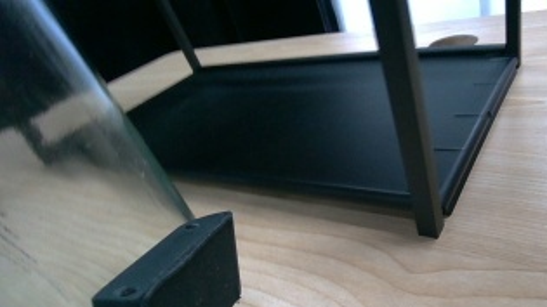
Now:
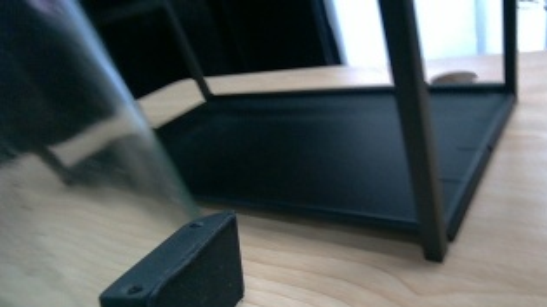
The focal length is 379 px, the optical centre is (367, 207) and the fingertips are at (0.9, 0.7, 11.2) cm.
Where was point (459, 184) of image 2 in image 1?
[456, 154]
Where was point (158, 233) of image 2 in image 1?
[131, 210]
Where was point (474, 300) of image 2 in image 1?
[470, 278]
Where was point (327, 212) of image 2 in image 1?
[317, 186]
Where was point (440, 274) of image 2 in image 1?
[434, 250]
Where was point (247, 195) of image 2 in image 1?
[235, 169]
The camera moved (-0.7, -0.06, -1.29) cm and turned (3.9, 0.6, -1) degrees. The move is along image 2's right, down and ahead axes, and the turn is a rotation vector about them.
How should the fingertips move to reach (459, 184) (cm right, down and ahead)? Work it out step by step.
Match in image 1: (456, 154)
Lens distortion: small
Corrected for the turn = (456, 154) rotated by (-3.9, -0.6, 1) degrees = (452, 182)
Parallax in x = 452 − 459 = -7 px, too small to triangulate
Estimated depth ≈ 22.8 cm
Right of the camera = (x − centre x) × depth / focal length = (459 − 367) × 22.8 / 379 = 5.5 cm
Down from the camera = (y − centre y) × depth / focal length = (184 − 207) × 22.8 / 379 = -1.4 cm
Offset = (right, down, depth) − fingertips = (5.5, -1.4, 22.8) − (0.9, 0.7, 11.2) = (4.6, -2.1, 11.6) cm
Between the fingers? no
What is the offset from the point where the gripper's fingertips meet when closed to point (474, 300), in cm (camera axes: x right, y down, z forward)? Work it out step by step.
Match in image 1: (470, 278)
Lens distortion: small
Corrected for the turn = (470, 278) rotated by (-3.9, -0.6, 1) degrees = (466, 307)
Parallax in x = 466 − 474 = -8 px, too small to triangulate
Estimated depth ≈ 16.9 cm
Right of the camera = (x − centre x) × depth / focal length = (474 − 367) × 16.9 / 379 = 4.8 cm
Down from the camera = (y − centre y) × depth / focal length = (300 − 207) × 16.9 / 379 = 4.1 cm
Offset = (right, down, depth) − fingertips = (4.8, 4.1, 16.9) − (0.9, 0.7, 11.2) = (3.9, 3.4, 5.7) cm
Between the fingers? no
